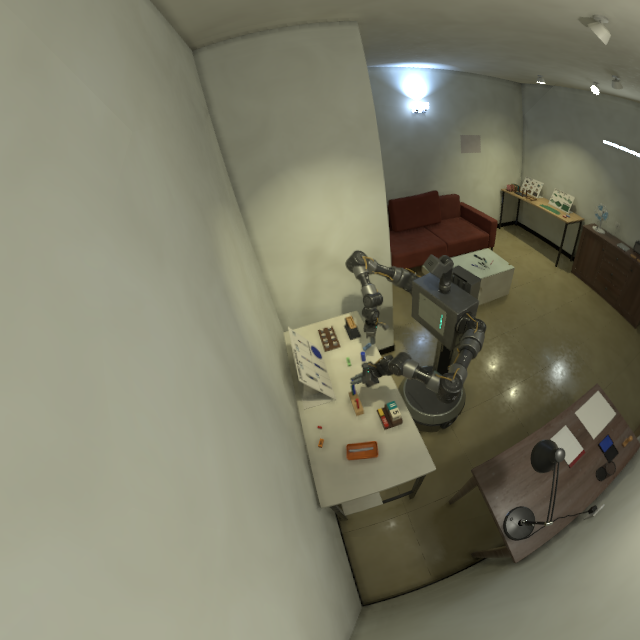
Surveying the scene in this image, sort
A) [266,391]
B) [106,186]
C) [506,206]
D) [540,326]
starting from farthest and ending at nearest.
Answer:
[506,206], [540,326], [266,391], [106,186]

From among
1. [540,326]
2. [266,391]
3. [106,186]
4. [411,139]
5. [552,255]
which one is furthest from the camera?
[552,255]

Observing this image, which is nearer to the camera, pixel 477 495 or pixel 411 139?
pixel 477 495

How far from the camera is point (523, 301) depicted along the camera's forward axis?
9.134 feet

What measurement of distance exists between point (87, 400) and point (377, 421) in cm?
137.0

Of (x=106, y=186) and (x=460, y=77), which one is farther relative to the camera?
(x=460, y=77)

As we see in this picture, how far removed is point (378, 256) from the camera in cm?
198.5

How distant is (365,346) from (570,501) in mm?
1544

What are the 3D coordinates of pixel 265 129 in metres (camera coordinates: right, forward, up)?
(-0.307, 1.287, 1.072)

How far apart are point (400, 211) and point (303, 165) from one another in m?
2.349

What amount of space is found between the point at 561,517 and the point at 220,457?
4.912 feet

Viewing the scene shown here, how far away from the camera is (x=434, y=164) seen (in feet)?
10.979

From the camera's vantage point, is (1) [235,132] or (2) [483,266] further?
(2) [483,266]

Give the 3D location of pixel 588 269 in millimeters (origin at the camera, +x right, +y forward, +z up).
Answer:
(3820, 2583, 718)

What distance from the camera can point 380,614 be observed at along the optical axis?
777 mm

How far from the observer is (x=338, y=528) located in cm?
147.6

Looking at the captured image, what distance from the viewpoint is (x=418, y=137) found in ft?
10.040

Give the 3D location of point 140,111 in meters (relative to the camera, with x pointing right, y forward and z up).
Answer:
(-0.362, 0.364, 0.421)

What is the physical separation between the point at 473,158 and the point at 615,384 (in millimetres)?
3667

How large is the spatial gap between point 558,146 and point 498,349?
351.4 centimetres

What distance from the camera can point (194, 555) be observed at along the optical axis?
0.722 ft

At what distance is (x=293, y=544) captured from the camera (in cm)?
56.4

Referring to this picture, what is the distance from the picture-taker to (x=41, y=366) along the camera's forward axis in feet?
0.445
